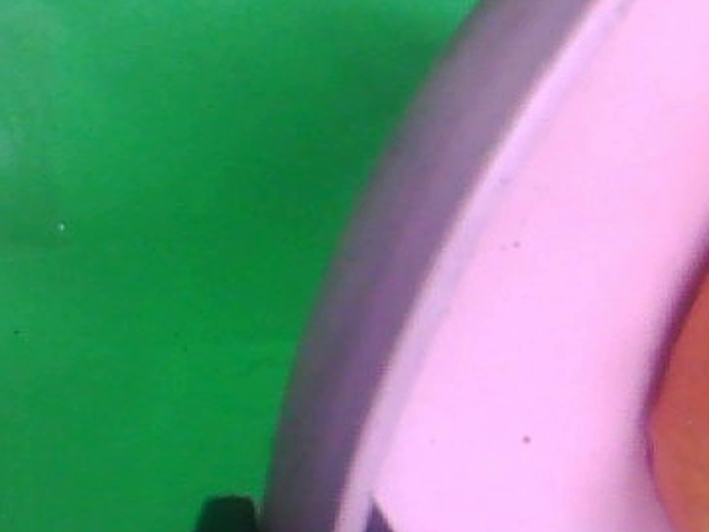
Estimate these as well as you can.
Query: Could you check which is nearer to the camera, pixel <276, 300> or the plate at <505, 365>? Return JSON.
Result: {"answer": "plate at <505, 365>"}
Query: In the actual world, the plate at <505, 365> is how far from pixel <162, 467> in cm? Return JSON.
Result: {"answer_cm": 17.7}
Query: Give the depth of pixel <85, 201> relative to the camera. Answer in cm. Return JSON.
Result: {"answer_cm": 24.9}
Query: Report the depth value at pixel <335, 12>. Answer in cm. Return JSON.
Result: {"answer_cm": 27.9}
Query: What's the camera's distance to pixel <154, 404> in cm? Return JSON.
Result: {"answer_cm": 27.6}
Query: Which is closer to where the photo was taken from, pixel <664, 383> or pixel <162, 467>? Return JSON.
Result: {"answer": "pixel <664, 383>"}
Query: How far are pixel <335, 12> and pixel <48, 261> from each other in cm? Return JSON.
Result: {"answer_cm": 10.5}
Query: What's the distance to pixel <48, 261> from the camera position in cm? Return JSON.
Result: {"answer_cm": 24.7}
